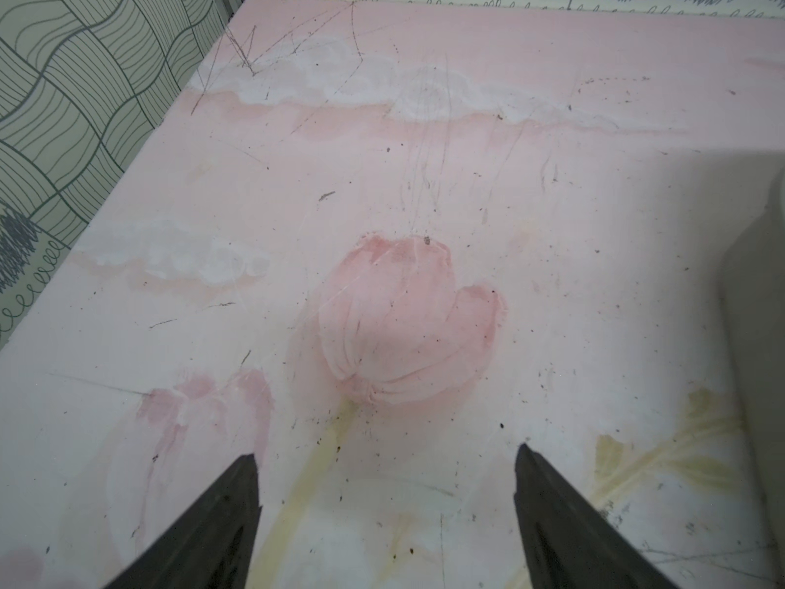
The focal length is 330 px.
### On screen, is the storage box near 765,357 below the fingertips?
no

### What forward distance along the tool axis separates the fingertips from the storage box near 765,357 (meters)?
0.055 meters

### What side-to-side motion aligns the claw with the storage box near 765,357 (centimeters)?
right 16.8 centimeters

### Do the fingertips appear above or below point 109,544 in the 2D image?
above

